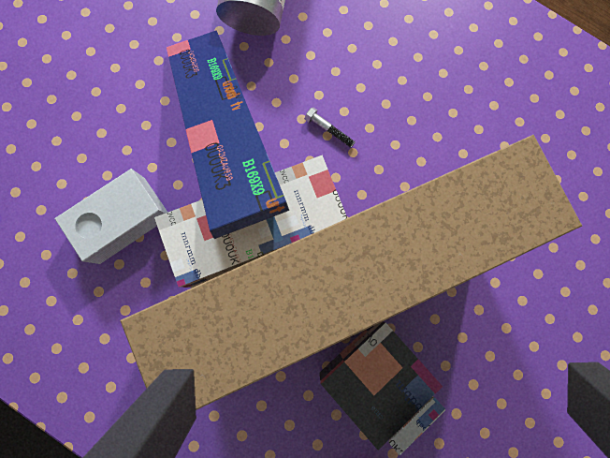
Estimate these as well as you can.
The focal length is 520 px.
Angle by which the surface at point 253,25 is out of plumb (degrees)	0
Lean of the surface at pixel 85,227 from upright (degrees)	90
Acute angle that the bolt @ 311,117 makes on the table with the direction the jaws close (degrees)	37
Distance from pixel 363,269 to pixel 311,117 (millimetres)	231
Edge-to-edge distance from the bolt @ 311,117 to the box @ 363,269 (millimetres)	76
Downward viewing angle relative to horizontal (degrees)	83
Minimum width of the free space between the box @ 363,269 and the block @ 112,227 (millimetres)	82
